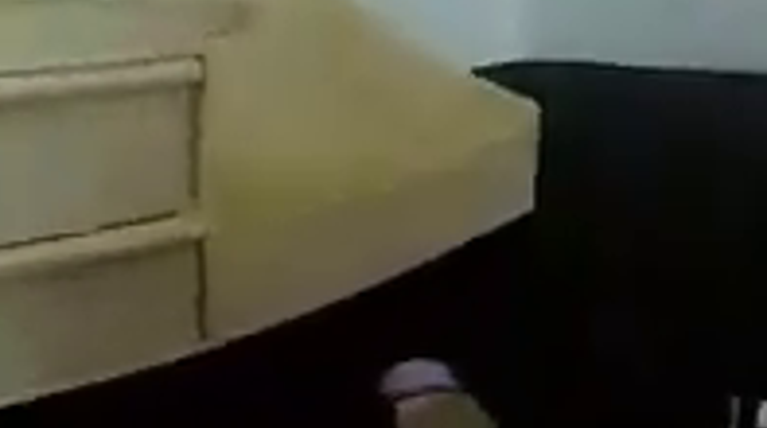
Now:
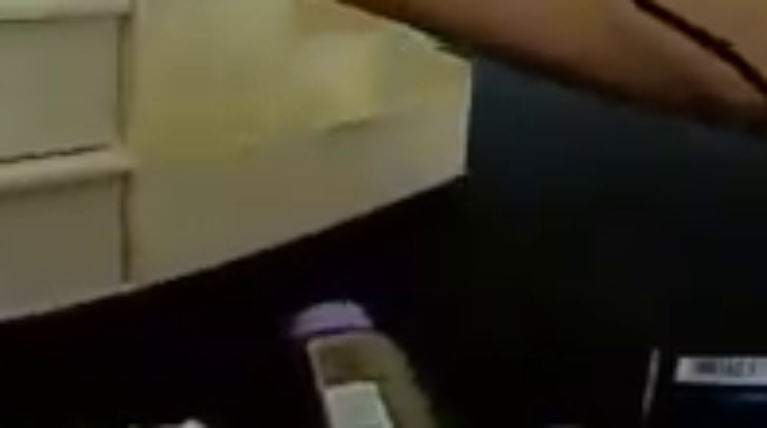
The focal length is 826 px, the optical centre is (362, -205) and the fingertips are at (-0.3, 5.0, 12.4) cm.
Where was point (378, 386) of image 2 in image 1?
out of view
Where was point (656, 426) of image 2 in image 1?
out of view
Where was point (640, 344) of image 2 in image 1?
[719, 390]
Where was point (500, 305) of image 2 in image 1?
[579, 353]
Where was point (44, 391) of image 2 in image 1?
out of view
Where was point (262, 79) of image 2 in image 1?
[333, 134]
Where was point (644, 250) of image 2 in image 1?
[719, 287]
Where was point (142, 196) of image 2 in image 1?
[216, 261]
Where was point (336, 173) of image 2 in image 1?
[406, 221]
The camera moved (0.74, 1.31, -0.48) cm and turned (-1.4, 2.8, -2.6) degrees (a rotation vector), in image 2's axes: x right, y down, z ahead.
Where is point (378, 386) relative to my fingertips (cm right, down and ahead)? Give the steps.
In image 1: out of view, so can't triangulate
Depth by eye ≈ 16.6 cm
Right of the camera ≈ 0.4 cm
Down from the camera ≈ 14.6 cm
From the fingertips = (right, down, depth) - fingertips = (0.4, 14.6, 16.6) - (-0.3, 5.0, 12.4) = (0.7, 9.6, 4.2) cm
If I closed now, would that point be between the fingertips? no
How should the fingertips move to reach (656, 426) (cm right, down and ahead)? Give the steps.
In image 1: out of view, so can't triangulate
Depth by eye ≈ 15.9 cm
Right of the camera ≈ 7.7 cm
Down from the camera ≈ 16.5 cm
From the fingertips = (right, down, depth) - fingertips = (7.7, 16.5, 15.9) - (-0.3, 5.0, 12.4) = (8.0, 11.5, 3.5) cm
If I closed now, would that point be between the fingertips? no
